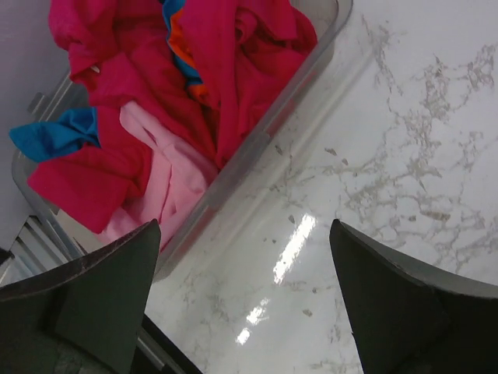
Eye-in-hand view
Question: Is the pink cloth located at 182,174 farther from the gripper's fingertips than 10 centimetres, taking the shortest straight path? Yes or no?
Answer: Yes.

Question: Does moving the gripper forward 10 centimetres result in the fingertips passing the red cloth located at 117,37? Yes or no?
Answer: No.

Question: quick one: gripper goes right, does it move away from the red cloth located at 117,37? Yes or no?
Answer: Yes.

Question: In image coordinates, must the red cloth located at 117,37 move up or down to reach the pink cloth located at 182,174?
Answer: Down.

